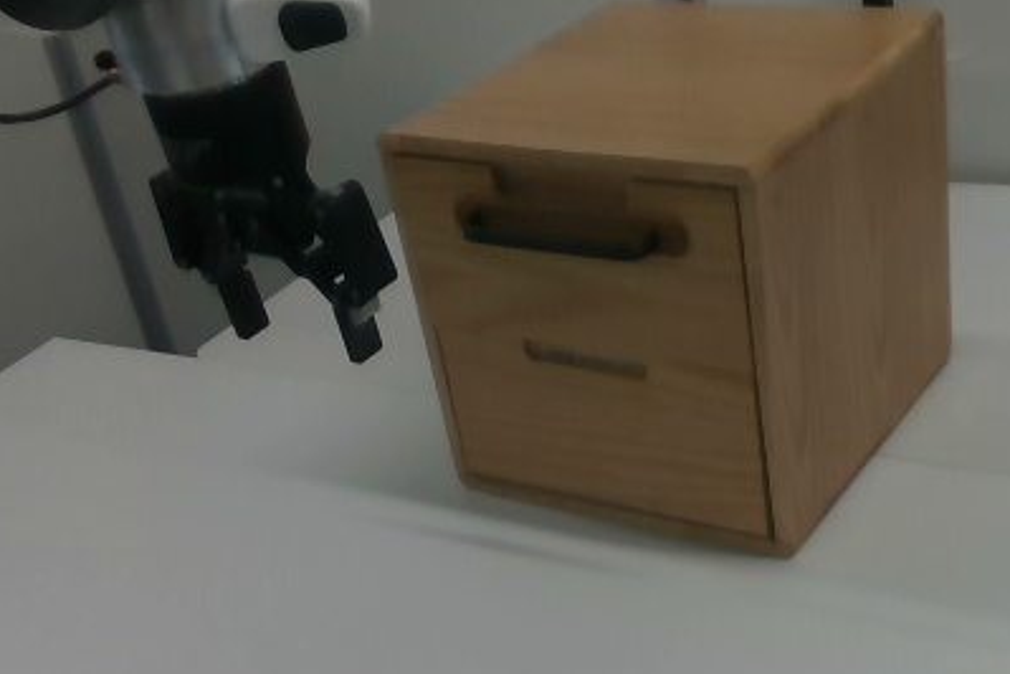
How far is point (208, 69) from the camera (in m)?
0.753
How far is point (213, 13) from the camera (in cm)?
74.1
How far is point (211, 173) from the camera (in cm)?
79.0
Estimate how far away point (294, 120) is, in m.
0.805
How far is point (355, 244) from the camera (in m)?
0.809
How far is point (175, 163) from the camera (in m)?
0.797
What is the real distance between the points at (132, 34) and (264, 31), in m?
0.062
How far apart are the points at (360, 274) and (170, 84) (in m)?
0.131
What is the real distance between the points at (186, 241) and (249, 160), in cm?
11.1
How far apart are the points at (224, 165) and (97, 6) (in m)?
0.121
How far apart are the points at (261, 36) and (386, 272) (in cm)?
13.6
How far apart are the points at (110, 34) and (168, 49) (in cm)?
3.4
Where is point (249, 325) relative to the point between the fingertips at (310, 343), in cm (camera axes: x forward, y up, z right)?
1.6, 1.2, -4.0
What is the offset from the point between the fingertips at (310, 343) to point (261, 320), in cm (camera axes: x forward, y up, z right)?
2.4, 1.6, -3.4
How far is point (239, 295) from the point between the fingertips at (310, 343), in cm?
5.2
